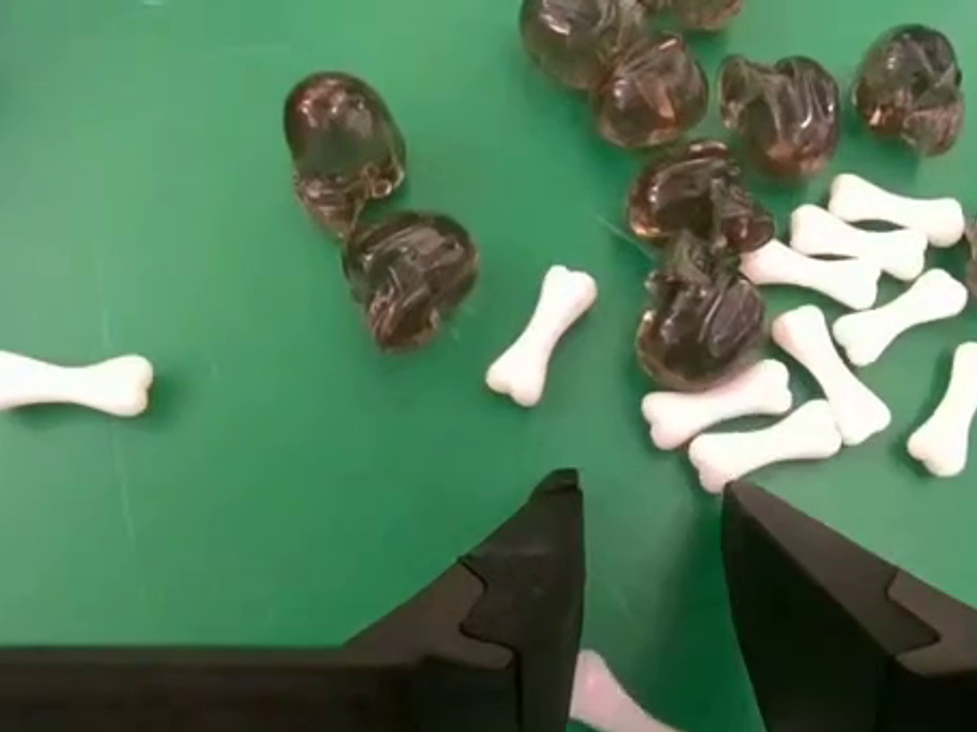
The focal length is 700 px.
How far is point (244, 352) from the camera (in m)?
0.121
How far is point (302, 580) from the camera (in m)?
0.109
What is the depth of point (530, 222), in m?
0.130
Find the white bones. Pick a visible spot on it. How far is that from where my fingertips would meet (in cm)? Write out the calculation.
Where the fingertips would meet: at (656, 508), depth ~ 10.9 cm
White bones: at (760, 397), depth ~ 11.9 cm
Forward = object depth - fingertip depth = 11.9 - 10.9 = 1.0 cm
Right of the fingertips ~ 1.9 cm
Down from the fingertips ~ -1.7 cm
Total distance = sqrt(forward**2 + right**2 + down**2) = sqrt(1.0**2 + 1.9**2 + (-1.7)**2) = 2.7 cm
